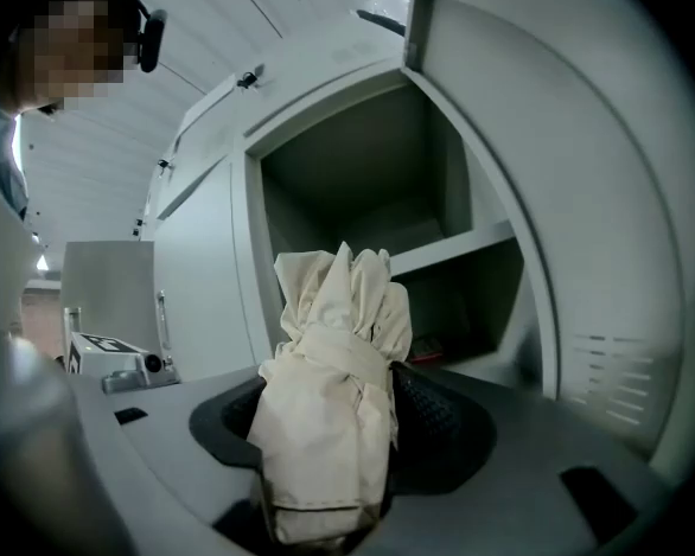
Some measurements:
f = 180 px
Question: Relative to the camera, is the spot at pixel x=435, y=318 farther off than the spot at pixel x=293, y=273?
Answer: Yes

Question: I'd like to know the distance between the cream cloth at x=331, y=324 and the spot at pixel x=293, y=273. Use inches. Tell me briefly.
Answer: I get 1.4 inches.

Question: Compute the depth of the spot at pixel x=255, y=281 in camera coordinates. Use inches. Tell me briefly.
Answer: Its depth is about 7.0 inches.

